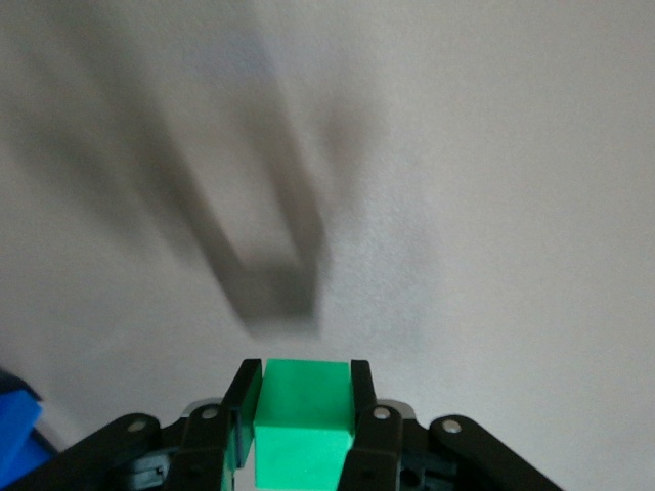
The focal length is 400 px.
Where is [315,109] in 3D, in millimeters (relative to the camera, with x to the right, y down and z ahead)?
(-6, -52, 148)

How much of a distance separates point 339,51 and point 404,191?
62 mm

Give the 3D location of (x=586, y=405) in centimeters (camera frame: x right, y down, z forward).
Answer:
(17.1, 10.4, 26.2)

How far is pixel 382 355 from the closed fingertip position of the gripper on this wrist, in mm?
66

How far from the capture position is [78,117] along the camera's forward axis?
0.14 meters

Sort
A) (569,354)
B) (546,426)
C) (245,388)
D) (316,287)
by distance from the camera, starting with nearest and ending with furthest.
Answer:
1. (245,388)
2. (316,287)
3. (569,354)
4. (546,426)

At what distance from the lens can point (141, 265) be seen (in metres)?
0.17

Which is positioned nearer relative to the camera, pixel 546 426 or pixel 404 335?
pixel 404 335

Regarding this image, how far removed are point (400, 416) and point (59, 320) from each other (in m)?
0.16

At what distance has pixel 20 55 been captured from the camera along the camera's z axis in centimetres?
12.9

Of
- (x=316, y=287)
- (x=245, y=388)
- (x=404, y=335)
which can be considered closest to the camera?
(x=245, y=388)

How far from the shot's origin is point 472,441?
10.2 centimetres

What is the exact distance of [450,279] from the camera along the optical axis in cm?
19.7

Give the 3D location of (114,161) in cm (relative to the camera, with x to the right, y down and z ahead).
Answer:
(-8.3, -3.4, 15.0)

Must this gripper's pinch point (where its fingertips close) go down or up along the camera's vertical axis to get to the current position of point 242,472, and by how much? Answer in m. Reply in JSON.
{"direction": "down", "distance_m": 0.086}

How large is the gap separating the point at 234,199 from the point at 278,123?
0.04 m

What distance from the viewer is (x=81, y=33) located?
0.423 feet

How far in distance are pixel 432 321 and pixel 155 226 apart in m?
0.14

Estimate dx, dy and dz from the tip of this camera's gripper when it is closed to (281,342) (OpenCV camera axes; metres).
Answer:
(-0.015, -0.015, 0.041)

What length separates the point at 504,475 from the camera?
8.9 centimetres

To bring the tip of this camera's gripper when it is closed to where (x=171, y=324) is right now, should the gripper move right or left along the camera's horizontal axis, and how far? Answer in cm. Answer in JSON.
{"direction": "left", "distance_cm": 6.6}

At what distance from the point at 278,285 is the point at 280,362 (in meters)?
0.04

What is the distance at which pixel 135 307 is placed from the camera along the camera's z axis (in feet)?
0.60

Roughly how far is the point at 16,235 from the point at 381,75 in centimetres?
15.7

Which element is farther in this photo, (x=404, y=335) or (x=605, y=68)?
(x=404, y=335)

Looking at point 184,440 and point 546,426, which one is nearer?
point 184,440

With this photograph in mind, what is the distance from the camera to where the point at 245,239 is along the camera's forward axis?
173 mm
